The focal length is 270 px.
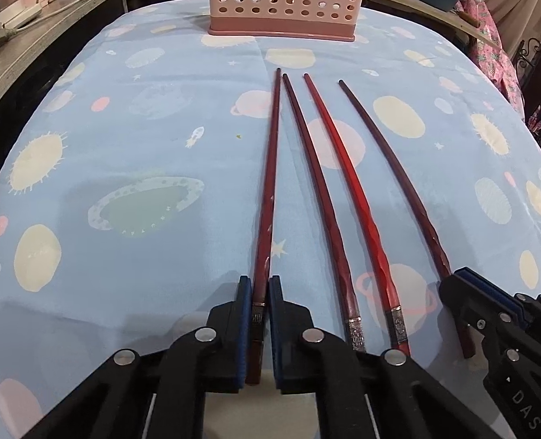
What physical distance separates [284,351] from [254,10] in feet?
1.056

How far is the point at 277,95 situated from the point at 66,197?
175 mm

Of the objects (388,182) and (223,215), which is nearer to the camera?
(223,215)

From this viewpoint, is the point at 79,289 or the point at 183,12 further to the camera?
the point at 183,12

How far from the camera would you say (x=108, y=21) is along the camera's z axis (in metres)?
0.328

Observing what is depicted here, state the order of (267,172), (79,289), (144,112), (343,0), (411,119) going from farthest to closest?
(343,0), (411,119), (144,112), (267,172), (79,289)

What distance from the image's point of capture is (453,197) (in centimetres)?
16.6

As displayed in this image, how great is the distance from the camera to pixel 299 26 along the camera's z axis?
252 millimetres

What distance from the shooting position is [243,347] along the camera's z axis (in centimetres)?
7.8

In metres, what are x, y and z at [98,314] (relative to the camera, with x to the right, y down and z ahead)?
(-0.089, 0.051, 0.112)

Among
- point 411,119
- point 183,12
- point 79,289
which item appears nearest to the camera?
point 79,289

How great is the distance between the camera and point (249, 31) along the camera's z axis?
0.835 ft

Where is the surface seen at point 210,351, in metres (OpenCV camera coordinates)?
(-0.018, 0.041, 0.073)

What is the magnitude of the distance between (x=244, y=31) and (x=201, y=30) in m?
0.057

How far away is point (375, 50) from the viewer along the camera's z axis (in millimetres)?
265

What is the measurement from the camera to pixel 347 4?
0.228m

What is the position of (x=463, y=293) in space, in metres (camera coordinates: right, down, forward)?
(0.105, 0.040, 0.112)

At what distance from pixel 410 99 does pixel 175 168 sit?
8.83 inches

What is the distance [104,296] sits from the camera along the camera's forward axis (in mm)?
117

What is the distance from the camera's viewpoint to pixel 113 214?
0.139 m

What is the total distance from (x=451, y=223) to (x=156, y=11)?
0.489 meters

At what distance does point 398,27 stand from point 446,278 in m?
0.450

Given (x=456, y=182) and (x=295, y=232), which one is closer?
(x=295, y=232)
